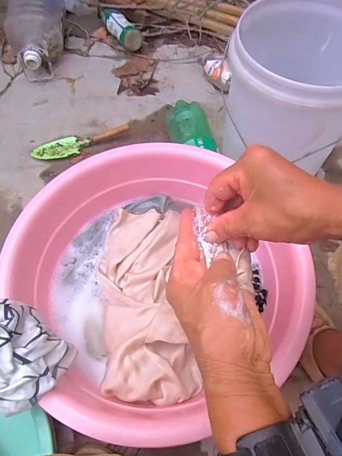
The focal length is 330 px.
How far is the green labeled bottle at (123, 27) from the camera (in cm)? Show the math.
Edges: (100, 7), (140, 47)
Physical size ≈ 18.6 cm
Size in the image = √((140 − 100)² + (47 − 7)²) = 57 px
Distance from the camera = focal length × physical size / size in the image = 330 × 18.6 / 57 = 107.7 cm
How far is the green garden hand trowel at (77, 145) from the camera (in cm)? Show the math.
Edges: (30, 154), (129, 129)
Physical size ≈ 27.5 cm
Size in the image = √((129 − 30)² + (154 − 129)²) = 102 px
Distance from the camera = focal length × physical size / size in the image = 330 × 27.5 / 102 = 89.0 cm
